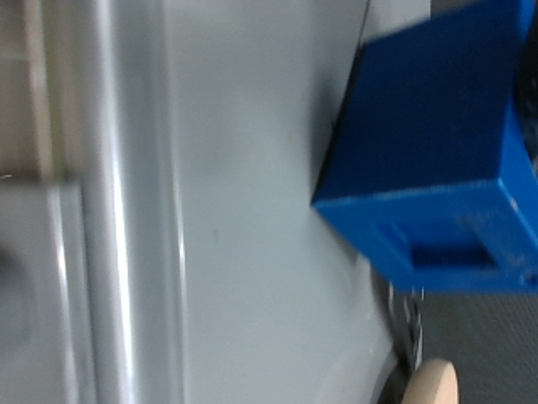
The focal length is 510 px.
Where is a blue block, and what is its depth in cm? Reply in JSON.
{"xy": [446, 143], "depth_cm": 9.6}
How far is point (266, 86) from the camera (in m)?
0.092
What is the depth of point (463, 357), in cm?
37.2
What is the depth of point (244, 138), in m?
0.087
